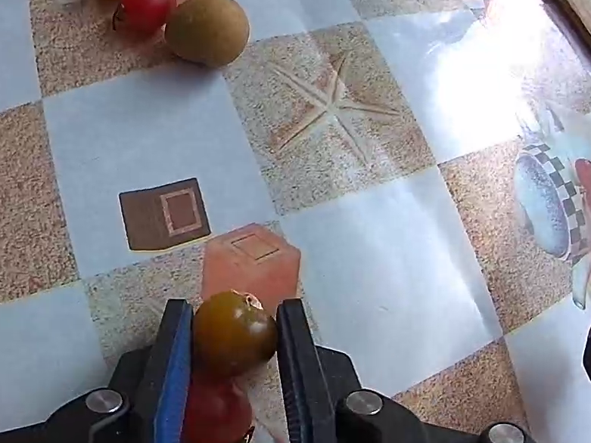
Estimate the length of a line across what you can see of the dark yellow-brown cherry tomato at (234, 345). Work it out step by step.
Real size ≈ 2.3 cm
Edges: (234, 290), (234, 378)
Apparent size = 378 − 290 = 88 px
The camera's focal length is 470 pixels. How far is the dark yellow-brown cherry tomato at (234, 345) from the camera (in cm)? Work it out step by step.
Depth = focal length × real size / apparent size = 470 × 2.3 / 88 = 12.3 cm
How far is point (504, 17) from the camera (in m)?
0.190
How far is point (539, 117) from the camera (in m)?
0.171
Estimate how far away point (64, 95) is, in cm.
15.3
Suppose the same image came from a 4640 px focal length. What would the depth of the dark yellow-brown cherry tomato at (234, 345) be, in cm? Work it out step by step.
Depth = focal length × real size / apparent size = 4640 × 2.3 / 88 = 121.3 cm
